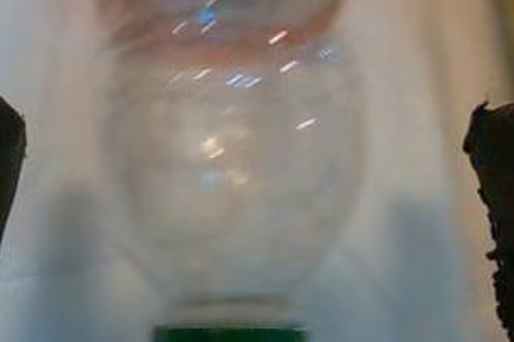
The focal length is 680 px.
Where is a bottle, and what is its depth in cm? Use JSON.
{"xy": [230, 86], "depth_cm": 13.7}
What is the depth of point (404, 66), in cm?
17.4
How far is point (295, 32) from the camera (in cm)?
14.6
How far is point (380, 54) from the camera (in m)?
0.174
